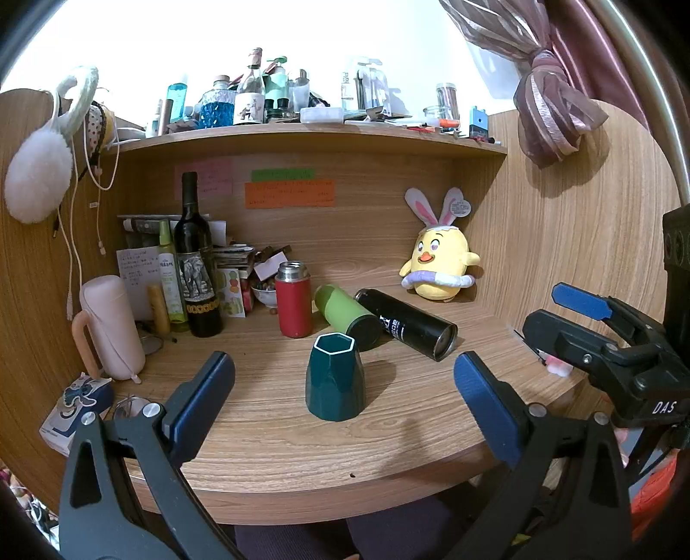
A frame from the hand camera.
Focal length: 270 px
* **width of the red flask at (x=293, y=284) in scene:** 2.3 in
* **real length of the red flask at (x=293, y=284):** 5.3 in
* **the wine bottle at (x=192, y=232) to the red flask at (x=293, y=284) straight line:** 7.7 in
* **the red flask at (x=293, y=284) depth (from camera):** 16.7 in
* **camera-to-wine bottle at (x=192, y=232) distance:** 15.2 in
